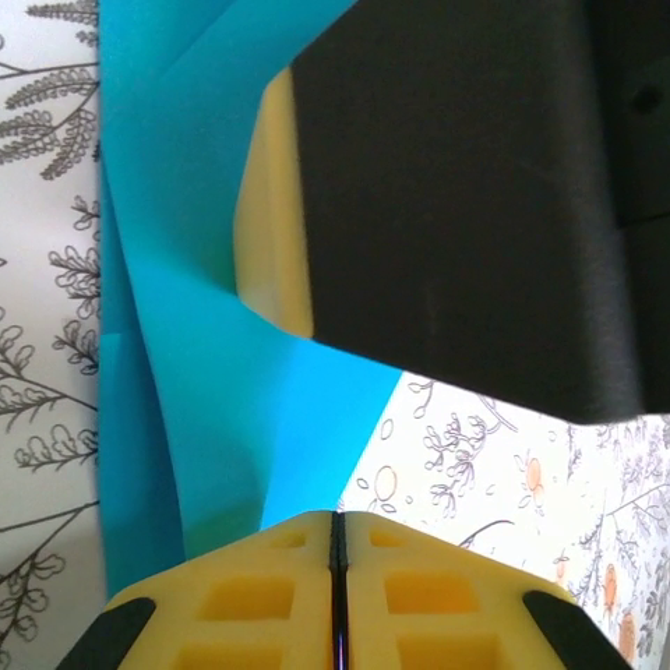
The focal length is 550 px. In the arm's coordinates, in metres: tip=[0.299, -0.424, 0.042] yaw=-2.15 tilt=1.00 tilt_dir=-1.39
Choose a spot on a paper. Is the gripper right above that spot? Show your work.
Paper: at (191, 349)
Where the gripper would land: (267, 523)
Offset right in the picture ~ -0.019 m
Offset up in the picture ~ 0.032 m
Picture right, in the arm's axes = (cos(yaw), sin(yaw)) = (cos(-2.15), sin(-2.15)) = (-0.547, -0.837)
Picture up, in the arm's axes = (-sin(yaw), cos(yaw)) = (0.837, -0.547)
Move = offset right * picture right + offset up * picture up = -0.019 * (-0.547, -0.837) + 0.032 * (0.837, -0.547) = (0.037, -0.002) m
New position = tip + move = (0.299, -0.424) + (0.037, -0.002) = (0.336, -0.426) m
Length of the move = sqrt(0.037**2 + (-0.002)**2) = 0.037 m
Lined up (within 0.02 m)? 0.037 >= 0.02, so no
